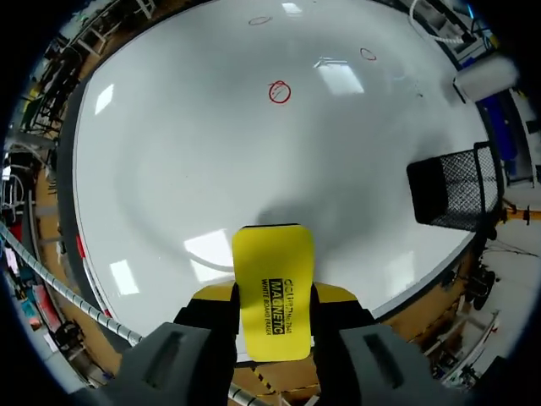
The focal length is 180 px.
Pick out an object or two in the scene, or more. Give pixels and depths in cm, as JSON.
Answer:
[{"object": "flat yellow eraser", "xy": [272, 263], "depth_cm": 9.4}]

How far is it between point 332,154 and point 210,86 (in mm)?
147

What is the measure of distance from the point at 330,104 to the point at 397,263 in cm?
18.7

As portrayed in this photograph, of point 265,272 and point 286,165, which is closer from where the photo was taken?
point 265,272

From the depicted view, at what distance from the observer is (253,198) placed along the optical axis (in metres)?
0.154

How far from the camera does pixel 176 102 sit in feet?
0.492

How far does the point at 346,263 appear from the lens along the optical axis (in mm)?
158

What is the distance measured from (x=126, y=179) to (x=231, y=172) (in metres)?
0.132

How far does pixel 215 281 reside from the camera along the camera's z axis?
155 mm

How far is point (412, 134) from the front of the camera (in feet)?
0.512

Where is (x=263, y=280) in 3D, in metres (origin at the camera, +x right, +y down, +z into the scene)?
(-0.007, 0.041, 0.094)

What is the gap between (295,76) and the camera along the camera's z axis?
0.152 m

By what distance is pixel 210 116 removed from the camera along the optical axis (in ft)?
0.497

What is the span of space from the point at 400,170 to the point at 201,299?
0.211 meters

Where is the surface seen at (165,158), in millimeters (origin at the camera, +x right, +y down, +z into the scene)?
(-111, -49, 151)

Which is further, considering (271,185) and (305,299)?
(271,185)

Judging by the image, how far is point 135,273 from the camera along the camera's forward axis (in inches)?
6.01
